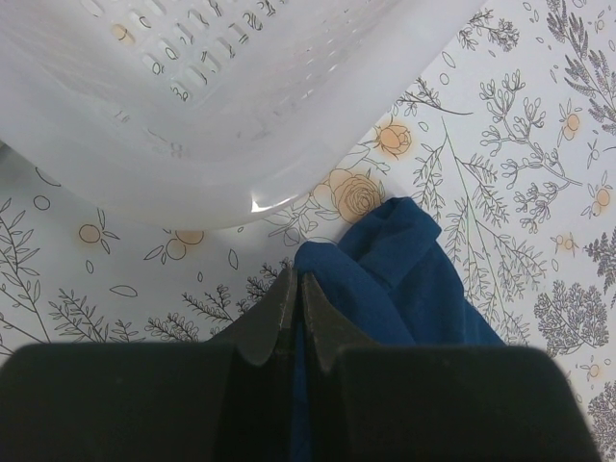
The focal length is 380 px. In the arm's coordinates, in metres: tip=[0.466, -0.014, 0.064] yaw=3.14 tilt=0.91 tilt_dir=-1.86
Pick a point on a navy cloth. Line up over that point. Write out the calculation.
Navy cloth: pixel (388, 276)
Going straight down, the gripper lands at: (269, 269)
Error right in the picture: about 0.052 m
Error up in the picture: about -0.003 m
Picture right, in the arm's axes = (cos(yaw), sin(yaw)) = (cos(3.14), sin(3.14)) = (-1.000, 0.002)
Picture up, in the arm's axes = (-sin(yaw), cos(yaw)) = (-0.002, -1.000)
Move = error right * picture right + error up * picture up = 0.052 * (-1.000, 0.002) + (-0.003) * (-0.002, -1.000) = (-0.052, 0.003) m
Goal = tip + move = (0.466, -0.014) + (-0.052, 0.003) = (0.414, -0.011) m
Length of the move = sqrt((-0.052)^2 + 0.003^2) = 0.052 m
Lined up to begin with (within 0.02 m)? 0.052 >= 0.02, so no
